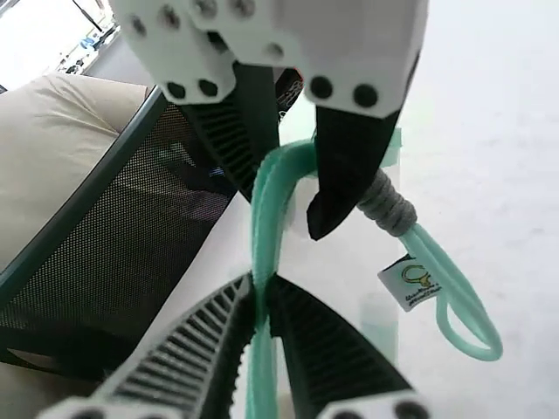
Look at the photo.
Prompt: what is distance of the surface at (276, 195) to the camera
Response: 12 cm

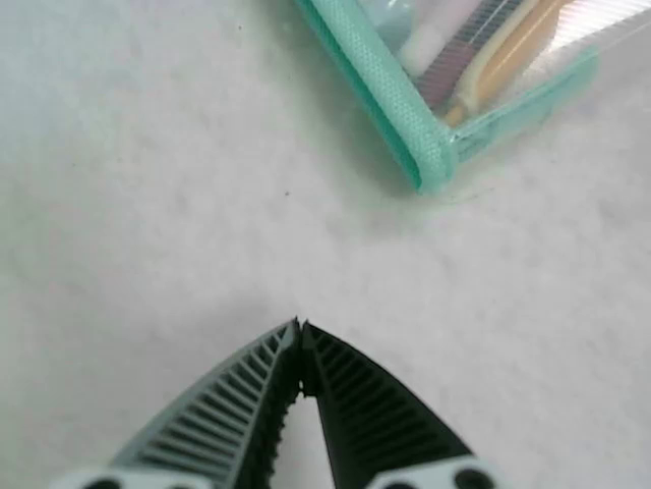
Prompt: what is distance of the surface at (255, 423) to the camera
Response: 9 cm

